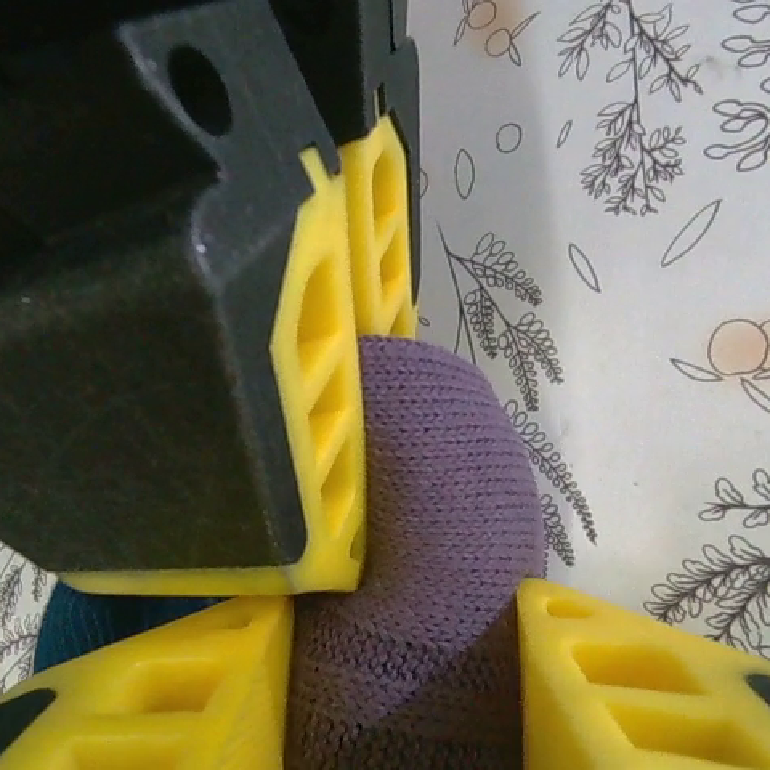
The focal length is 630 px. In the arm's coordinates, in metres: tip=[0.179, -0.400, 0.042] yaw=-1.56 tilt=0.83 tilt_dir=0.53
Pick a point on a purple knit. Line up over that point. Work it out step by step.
Purple knit: at (406, 661)
Going straight down, the gripper lands at: (397, 614)
Gap right in the image ≈ 0.007 m
Gap up in the image ≈ -0.004 m
Image right, in the arm's axes = (cos(yaw), sin(yaw)) = (cos(-1.56), sin(-1.56)) = (0.011, -1.000)
Image up, in the arm's axes = (-sin(yaw), cos(yaw)) = (1.000, 0.011)
Move = gap right × image right + gap up × image up = 0.007 × (0.011, -1.000) + (-0.004) × (1.000, 0.011) = (-0.004, -0.007) m
New position = tip + move = (0.179, -0.400) + (-0.004, -0.007) = (0.175, -0.407) m
Distance to move = √((-0.004)² + (-0.007)²) = 0.008 m
Lined up already (within 0.02 m)? 0.008 < 0.02, so yes
